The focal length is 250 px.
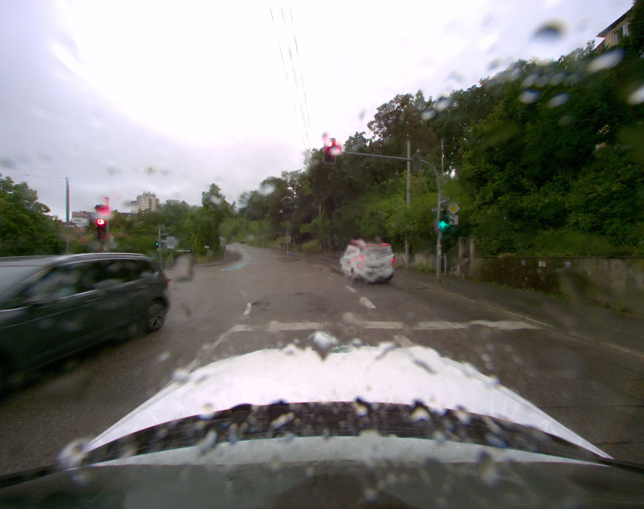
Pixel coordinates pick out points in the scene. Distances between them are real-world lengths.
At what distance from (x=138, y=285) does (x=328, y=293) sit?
5.92 metres

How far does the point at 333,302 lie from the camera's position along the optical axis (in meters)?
7.58

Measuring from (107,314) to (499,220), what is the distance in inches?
479

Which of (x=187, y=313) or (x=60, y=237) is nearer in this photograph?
(x=187, y=313)

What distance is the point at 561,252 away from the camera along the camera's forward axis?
722 cm

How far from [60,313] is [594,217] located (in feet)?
37.6

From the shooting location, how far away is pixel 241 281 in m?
14.2

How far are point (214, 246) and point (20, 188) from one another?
18.5 m

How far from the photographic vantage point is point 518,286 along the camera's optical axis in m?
8.62

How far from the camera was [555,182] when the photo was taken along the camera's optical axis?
817 cm

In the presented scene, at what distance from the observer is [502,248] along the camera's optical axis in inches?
376

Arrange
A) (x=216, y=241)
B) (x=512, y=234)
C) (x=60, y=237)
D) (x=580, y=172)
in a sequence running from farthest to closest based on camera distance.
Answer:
(x=216, y=241)
(x=60, y=237)
(x=512, y=234)
(x=580, y=172)

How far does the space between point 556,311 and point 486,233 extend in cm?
537

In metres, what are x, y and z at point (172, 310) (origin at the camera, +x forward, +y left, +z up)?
(5.76, 3.46, -1.27)

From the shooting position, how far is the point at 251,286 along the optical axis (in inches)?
457

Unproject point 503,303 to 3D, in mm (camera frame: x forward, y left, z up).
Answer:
(6739, -5071, -1347)

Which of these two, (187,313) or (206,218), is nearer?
(187,313)

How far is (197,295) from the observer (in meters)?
10.1

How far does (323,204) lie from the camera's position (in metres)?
36.7

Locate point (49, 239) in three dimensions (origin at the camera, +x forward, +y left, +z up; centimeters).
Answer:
(2363, 2559, 141)

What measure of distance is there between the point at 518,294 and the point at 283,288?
8.68 meters

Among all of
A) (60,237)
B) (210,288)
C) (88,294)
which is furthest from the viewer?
(60,237)
